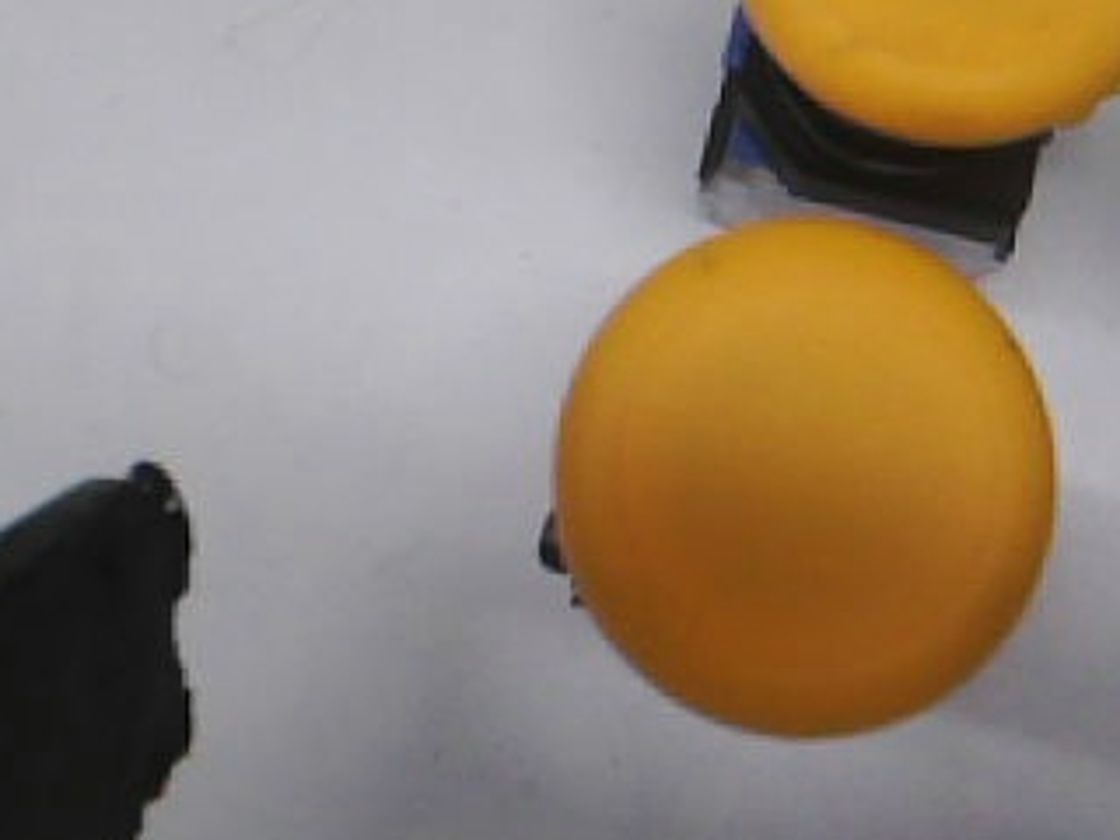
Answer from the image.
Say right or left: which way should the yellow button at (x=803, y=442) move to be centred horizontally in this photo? left
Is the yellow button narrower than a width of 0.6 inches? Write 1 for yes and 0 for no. 0
